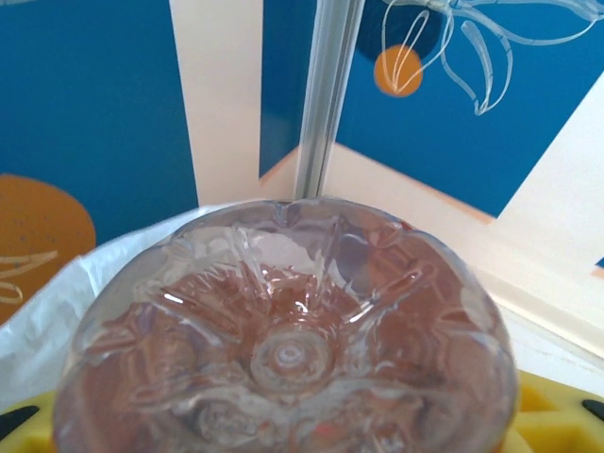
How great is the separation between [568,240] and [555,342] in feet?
0.55

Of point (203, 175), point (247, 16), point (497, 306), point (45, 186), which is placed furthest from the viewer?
point (497, 306)

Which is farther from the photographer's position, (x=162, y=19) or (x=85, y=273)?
(x=162, y=19)

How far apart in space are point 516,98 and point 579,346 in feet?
1.22

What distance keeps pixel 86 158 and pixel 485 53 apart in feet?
1.27

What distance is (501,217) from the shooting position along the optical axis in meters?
0.48

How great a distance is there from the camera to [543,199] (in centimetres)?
43.8

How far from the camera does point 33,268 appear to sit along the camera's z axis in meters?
0.25

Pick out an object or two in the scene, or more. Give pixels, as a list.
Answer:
- seventh bottle (283, 349)

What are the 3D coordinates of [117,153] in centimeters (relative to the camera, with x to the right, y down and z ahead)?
(-13.4, -5.3, 26.8)

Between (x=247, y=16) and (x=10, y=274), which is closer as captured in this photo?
(x=10, y=274)

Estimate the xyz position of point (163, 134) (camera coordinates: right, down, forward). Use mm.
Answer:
(-112, -74, 299)

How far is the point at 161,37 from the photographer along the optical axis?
253mm

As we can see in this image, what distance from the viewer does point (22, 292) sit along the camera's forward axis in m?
0.25

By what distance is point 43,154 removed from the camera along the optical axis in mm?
219

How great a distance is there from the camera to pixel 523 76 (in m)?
0.38

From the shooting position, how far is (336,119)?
529 millimetres

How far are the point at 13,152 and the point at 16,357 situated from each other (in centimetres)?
11.4
